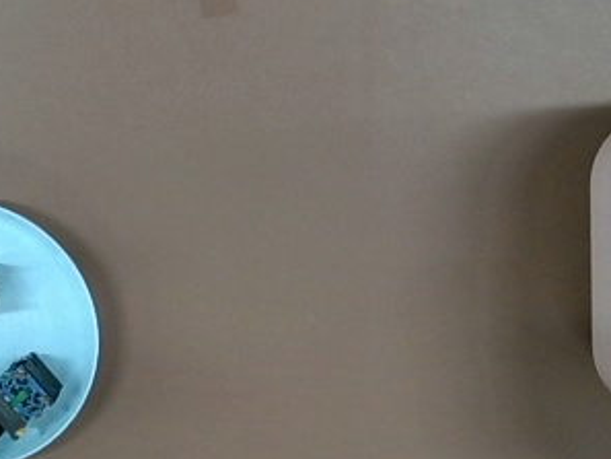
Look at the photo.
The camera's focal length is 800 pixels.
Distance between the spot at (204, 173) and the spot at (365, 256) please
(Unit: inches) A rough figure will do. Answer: 5 in.
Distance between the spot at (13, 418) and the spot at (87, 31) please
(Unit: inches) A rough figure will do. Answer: 10 in.
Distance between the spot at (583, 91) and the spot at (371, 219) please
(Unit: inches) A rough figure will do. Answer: 6 in.
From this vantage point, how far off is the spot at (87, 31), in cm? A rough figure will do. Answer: 50 cm.
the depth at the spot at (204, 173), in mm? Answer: 518 mm.
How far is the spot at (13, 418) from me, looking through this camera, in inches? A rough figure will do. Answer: 20 in.
